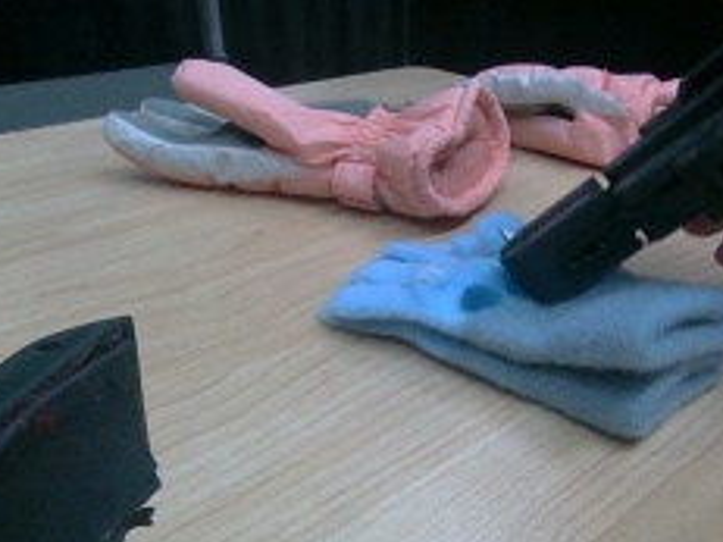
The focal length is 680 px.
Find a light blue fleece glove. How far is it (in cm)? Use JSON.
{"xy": [615, 355], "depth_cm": 19.2}
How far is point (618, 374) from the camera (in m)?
0.200
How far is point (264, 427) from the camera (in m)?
0.201
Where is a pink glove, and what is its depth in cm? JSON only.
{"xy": [580, 111], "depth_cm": 39.0}
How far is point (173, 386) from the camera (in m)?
0.217
